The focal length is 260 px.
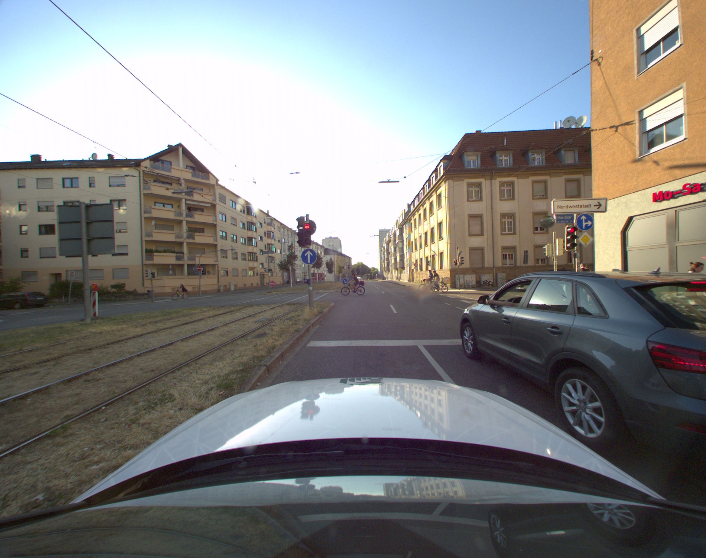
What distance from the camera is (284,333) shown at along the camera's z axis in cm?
659

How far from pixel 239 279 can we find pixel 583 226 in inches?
1772

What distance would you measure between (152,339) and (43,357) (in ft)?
6.06

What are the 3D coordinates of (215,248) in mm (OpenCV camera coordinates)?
(-19952, -3973, 37073)

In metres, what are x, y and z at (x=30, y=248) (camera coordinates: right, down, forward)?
(-39.66, -3.41, 31.94)

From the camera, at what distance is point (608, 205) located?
33.3 feet

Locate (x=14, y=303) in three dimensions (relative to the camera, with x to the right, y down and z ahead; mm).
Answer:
(-30127, 2284, 23202)

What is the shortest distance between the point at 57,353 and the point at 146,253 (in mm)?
32054

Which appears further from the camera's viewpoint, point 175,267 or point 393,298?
point 175,267

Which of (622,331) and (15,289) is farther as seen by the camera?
(15,289)

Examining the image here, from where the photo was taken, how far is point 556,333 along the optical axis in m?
2.67

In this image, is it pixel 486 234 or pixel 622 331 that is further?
pixel 486 234

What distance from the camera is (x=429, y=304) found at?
13.8 metres

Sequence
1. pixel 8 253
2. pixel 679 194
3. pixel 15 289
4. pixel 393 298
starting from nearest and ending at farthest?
pixel 679 194 < pixel 393 298 < pixel 15 289 < pixel 8 253

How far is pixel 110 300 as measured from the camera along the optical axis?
2832cm

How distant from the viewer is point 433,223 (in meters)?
33.0

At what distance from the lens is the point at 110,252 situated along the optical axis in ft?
31.3

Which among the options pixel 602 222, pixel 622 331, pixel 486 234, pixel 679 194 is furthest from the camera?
pixel 486 234

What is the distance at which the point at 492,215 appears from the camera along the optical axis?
2706 centimetres

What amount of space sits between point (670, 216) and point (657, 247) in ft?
3.26

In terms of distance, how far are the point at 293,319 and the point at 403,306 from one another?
19.6 ft

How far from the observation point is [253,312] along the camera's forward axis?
456 inches

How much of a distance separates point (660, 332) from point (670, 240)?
32.7ft
